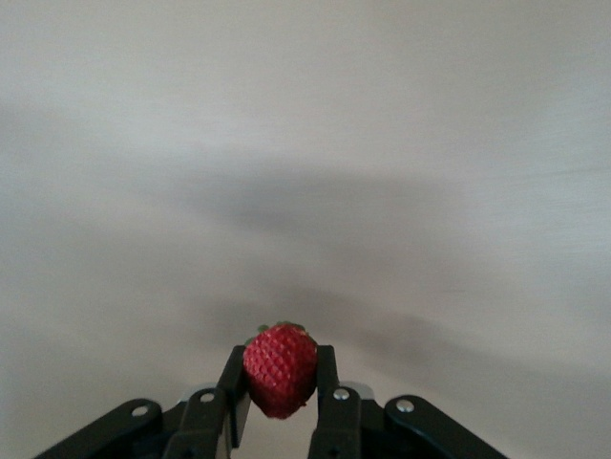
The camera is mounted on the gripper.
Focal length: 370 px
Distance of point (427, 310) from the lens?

about 20.8 centimeters

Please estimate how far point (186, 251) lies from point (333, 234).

about 10.6 centimeters

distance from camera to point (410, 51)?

about 20.1 centimeters

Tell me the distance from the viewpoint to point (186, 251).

about 25.7 centimeters

